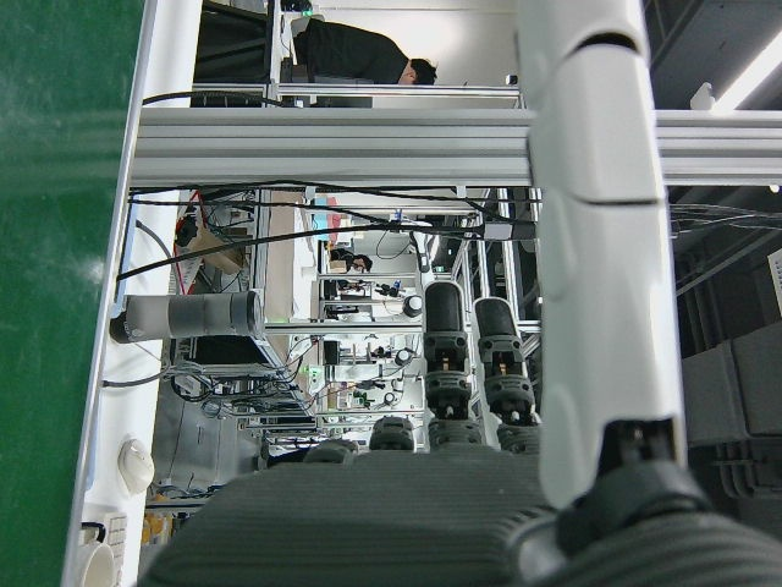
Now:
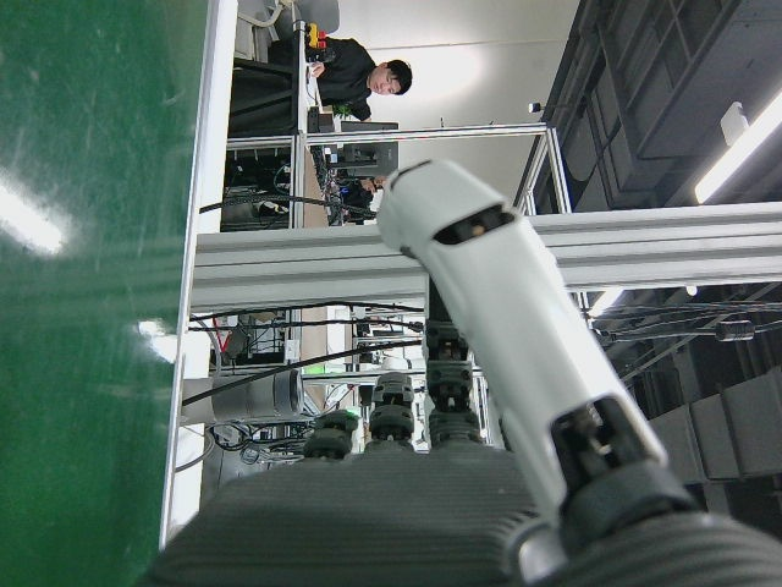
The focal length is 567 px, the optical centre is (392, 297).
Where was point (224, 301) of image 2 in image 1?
[172, 173]
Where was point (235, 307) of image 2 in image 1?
[186, 182]
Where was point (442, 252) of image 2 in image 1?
moved
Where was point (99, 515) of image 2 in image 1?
[30, 256]
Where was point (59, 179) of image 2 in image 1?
out of view
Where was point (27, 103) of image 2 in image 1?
out of view
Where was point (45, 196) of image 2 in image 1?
out of view
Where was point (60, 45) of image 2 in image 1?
out of view
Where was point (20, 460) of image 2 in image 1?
out of view
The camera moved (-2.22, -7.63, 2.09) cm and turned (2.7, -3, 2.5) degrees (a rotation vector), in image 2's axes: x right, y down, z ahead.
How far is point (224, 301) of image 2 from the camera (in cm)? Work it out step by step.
In image 1: (172, 173)
Lens distortion: small
With the camera's turn undone = (172, 173) rotated by (-2.7, 3, -2.5) degrees = (203, 212)
Parallax in y = 212 - 301 = -89 px
Pixels from centre = 212 - 297 = -85 px
Depth = (focal length * move down - pixels from centre * move ahead) / parallax = (567 * (-7.63) - (-85) * 2.09) / (-89) = (-4326.21 - (-177.65)) / (-89) = -4148.56 / (-89) = 46.6 cm
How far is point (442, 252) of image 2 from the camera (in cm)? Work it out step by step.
In image 1: it moved, so can't triangulate
Estimated depth ≈ 12.7 cm
